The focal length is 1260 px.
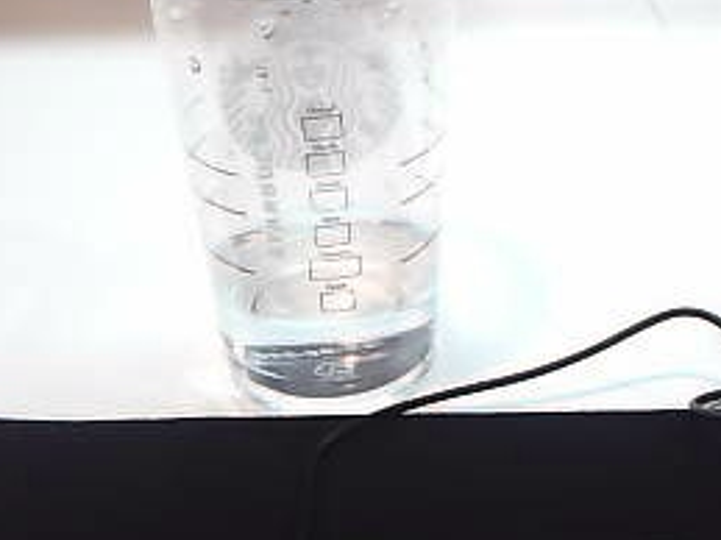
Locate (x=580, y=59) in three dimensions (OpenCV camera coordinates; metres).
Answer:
(0.102, -0.098, 0.580)

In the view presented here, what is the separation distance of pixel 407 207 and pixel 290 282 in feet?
0.125

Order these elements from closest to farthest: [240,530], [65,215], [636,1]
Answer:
[240,530] < [65,215] < [636,1]

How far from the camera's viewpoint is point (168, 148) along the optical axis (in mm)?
525

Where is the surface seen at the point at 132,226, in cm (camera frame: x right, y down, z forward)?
(-8.4, -1.6, 47.1)

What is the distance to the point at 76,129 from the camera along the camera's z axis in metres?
0.545

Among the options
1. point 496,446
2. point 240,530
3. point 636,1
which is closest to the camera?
point 240,530

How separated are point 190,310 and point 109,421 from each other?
6.5 centimetres

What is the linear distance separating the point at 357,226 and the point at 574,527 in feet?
0.309

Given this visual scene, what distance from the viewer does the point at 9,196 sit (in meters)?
0.497

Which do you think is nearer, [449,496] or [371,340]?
[449,496]

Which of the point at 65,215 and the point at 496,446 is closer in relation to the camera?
the point at 496,446

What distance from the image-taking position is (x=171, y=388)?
38.9 centimetres

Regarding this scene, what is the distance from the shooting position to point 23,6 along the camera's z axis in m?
0.676

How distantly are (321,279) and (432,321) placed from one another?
53mm

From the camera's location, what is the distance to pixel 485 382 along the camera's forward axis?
376mm

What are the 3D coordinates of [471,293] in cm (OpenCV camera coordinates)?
(3.7, 0.8, 42.3)

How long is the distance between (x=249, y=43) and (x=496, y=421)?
129mm

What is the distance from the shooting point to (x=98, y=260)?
0.453 meters

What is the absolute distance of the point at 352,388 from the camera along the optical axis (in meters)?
0.371

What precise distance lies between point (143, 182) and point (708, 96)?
0.244 meters

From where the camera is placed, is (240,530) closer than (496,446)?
Yes

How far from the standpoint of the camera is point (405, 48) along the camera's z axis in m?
0.314
